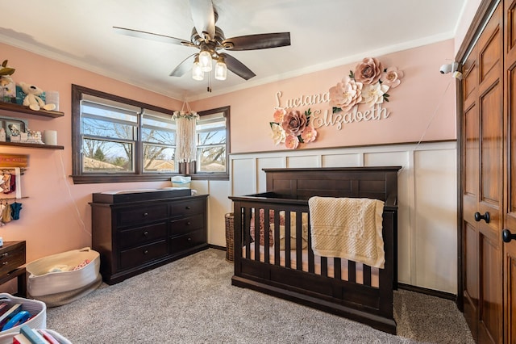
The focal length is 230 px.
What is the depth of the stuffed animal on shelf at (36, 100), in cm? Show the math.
Endpoints: (17, 85), (55, 105)
Real size ≈ 38.9 cm
Apparent size = sqrt((55 - 17)^2 + (105 - 85)^2) = 43 px
Distance = focal length * real size / apparent size = 230 * 38.9 / 43 = 208.1 cm
